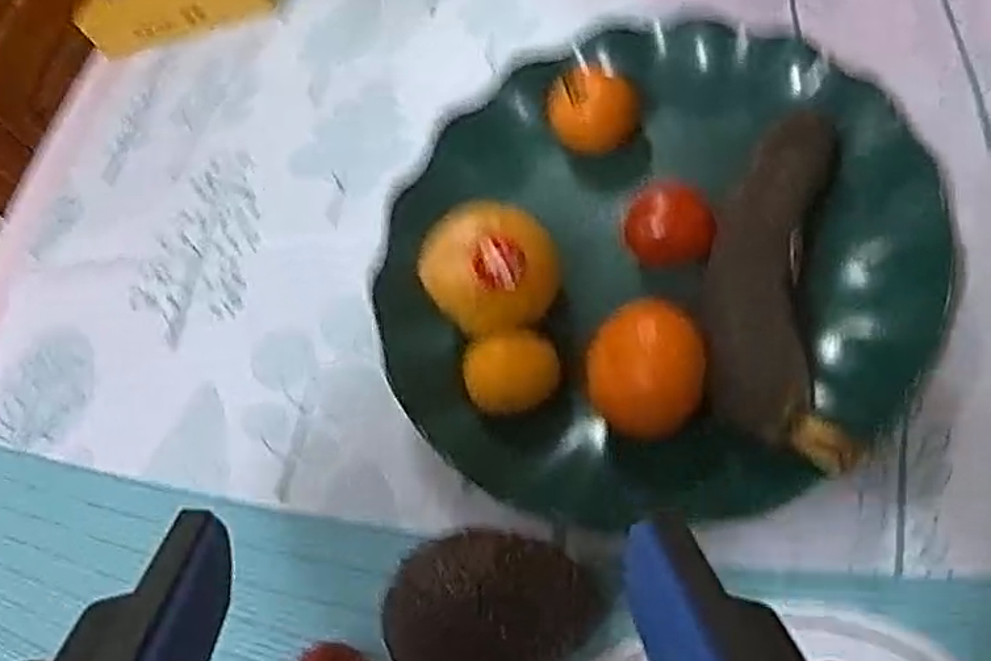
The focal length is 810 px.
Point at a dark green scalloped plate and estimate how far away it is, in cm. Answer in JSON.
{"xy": [898, 145], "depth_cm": 27.9}
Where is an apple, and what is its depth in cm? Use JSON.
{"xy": [488, 266], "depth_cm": 29.5}
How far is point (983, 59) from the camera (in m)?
0.303
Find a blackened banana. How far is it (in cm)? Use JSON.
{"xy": [765, 276], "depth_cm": 26.7}
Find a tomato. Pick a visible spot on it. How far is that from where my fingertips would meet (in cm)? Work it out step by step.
Where the fingertips would meet: at (435, 535), depth ≈ 12.9 cm
Tomato: at (669, 222), depth ≈ 29.7 cm
Ahead = object depth − fingertip depth = 29.7 − 12.9 = 16.8 cm
Right of the fingertips ≈ 9.1 cm
Down from the fingertips ≈ -7.2 cm
Total distance = √(ahead² + right² + down²) = √(16.8² + 9.1² + (-7.2)²) = 20.4 cm
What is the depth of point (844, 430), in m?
0.233
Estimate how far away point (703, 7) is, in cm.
38.4
